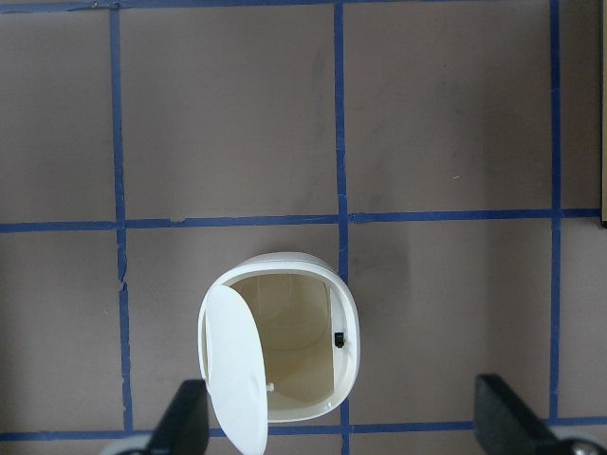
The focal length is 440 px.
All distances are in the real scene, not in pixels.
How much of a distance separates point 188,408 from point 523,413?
3.62 inches

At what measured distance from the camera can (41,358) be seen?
1.616 feet

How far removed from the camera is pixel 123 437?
0.499 meters

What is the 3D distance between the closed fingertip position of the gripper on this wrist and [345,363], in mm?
207

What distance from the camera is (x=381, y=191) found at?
1.586 feet

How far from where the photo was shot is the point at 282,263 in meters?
0.360

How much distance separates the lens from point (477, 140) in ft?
1.576

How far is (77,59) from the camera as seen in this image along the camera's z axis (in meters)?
0.470

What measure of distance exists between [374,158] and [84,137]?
313 mm

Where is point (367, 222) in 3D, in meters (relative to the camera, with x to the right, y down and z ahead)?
(0.068, -0.006, 0.486)

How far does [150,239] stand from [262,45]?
0.794ft

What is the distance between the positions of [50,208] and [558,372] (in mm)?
593

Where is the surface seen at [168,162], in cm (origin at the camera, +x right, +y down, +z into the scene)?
(-14.9, -7.1, 47.9)

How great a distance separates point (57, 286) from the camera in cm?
48.7

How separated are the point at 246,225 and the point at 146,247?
112 mm

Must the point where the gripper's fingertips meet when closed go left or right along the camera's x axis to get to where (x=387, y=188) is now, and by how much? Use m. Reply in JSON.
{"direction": "right", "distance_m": 0.078}

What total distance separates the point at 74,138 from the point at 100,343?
0.744ft

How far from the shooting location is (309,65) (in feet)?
1.554

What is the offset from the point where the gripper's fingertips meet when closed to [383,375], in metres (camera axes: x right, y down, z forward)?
(0.076, 0.109, 0.336)

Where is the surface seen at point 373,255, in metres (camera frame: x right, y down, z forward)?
(0.075, 0.031, 0.488)

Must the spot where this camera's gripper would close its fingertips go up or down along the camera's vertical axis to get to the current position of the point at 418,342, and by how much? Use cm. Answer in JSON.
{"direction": "down", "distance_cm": 7.1}

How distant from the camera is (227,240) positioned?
1.593 feet
